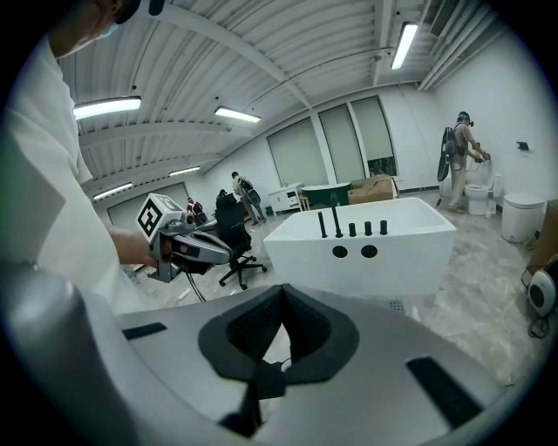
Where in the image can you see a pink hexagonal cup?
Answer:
No pink hexagonal cup in this image
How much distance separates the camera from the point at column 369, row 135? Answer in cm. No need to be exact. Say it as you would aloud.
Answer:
Two hundred fifty-nine centimetres
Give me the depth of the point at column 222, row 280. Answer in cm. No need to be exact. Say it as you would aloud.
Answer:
One hundred fifty-nine centimetres
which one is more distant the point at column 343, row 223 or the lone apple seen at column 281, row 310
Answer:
Not in view
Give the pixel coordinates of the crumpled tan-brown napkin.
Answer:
Not visible
